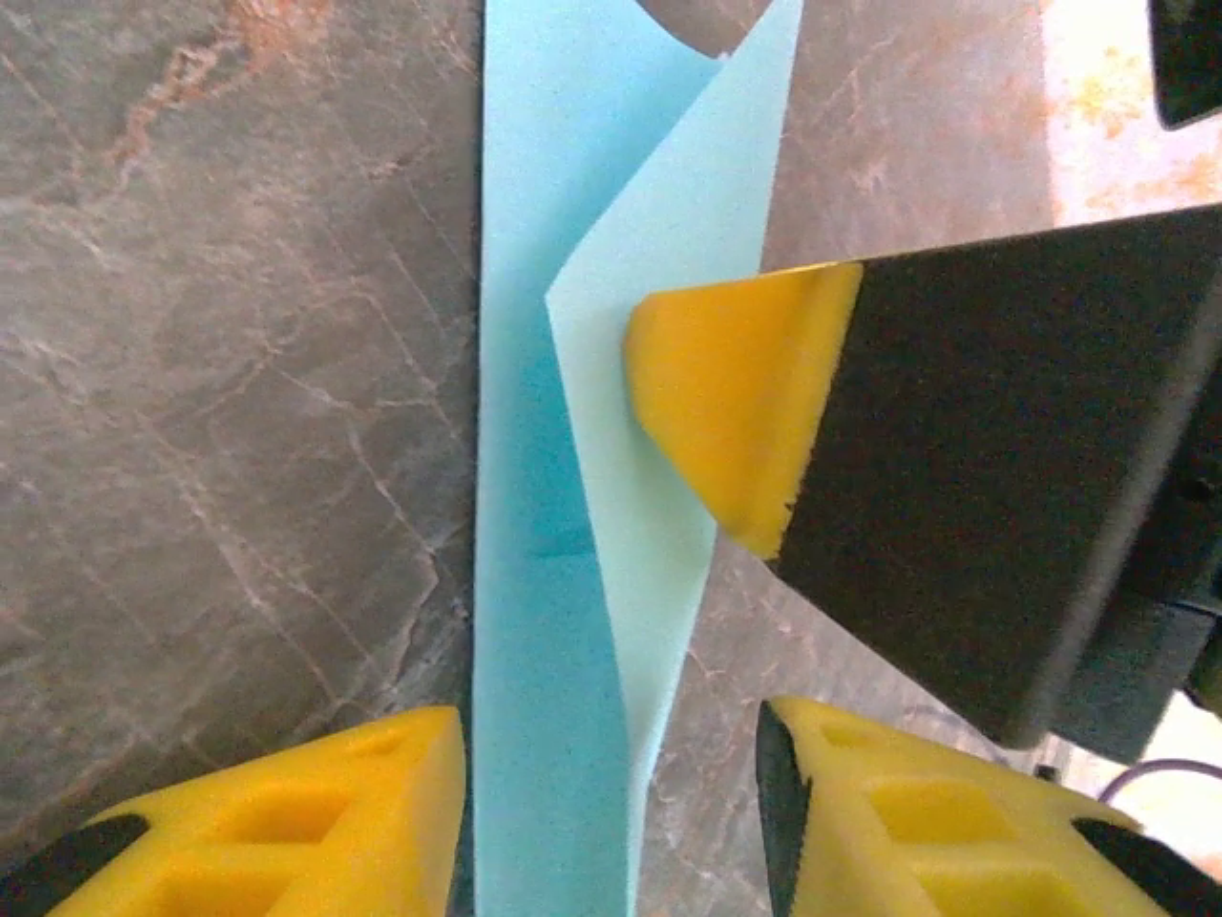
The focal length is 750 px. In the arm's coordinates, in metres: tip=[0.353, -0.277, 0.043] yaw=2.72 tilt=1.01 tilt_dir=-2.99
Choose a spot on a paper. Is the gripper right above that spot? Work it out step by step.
Paper: pixel (631, 144)
Where the gripper would land: (454, 698)
Error right in the picture ≈ 0.041 m
Error up in the picture ≈ 0.096 m
Picture right, in the arm's axes = (cos(yaw), sin(yaw)) = (cos(2.72), sin(2.72)) = (-0.912, 0.409)
Picture up, in the arm's axes = (-sin(yaw), cos(yaw)) = (-0.409, -0.912)
Move = error right * picture right + error up * picture up = 0.041 * (-0.912, 0.409) + 0.096 * (-0.409, -0.912) = (-0.077, -0.071) m
Goal = tip + move = (0.353, -0.277) + (-0.077, -0.071) = (0.276, -0.348) m
Length of the move = sqrt((-0.077)^2 + (-0.071)^2) = 0.105 m
Lined up (within 0.02 m)? 0.105 >= 0.02, so no
